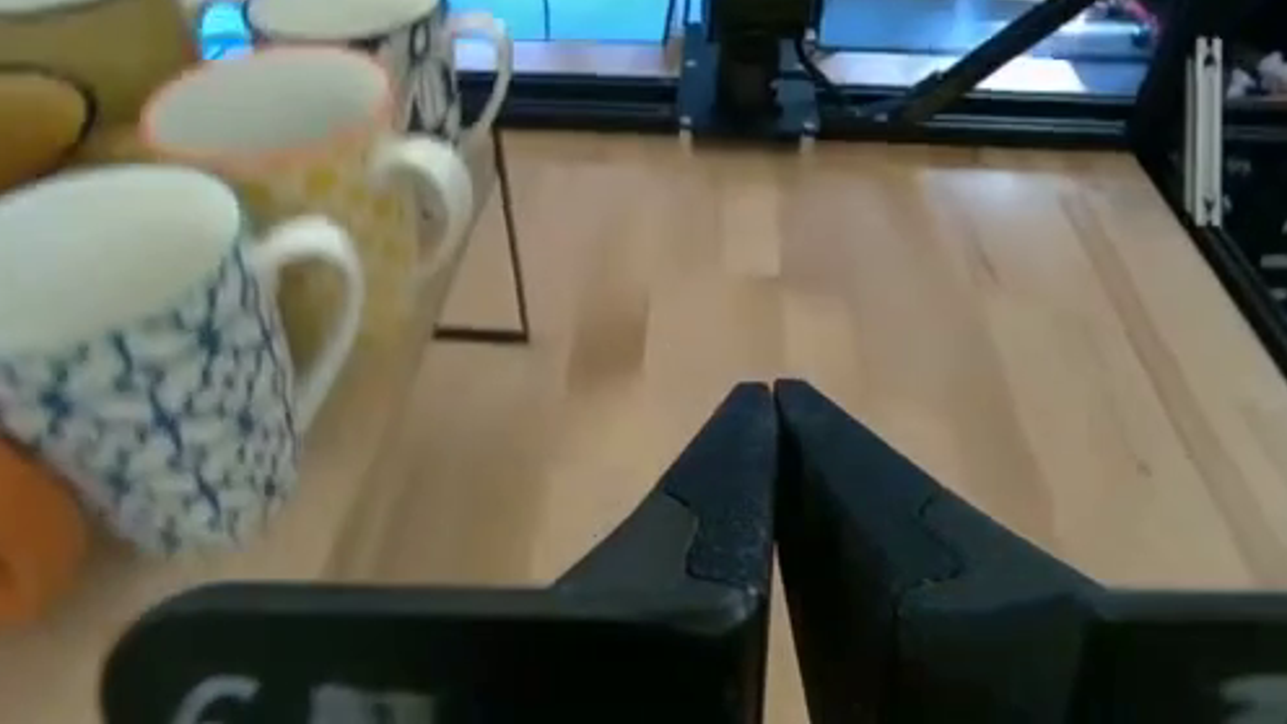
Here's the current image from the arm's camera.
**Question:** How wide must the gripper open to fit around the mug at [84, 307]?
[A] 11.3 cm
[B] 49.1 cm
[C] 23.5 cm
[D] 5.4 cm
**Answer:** [A]

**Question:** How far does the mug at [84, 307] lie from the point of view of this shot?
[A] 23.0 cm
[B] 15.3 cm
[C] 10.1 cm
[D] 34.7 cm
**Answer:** [A]

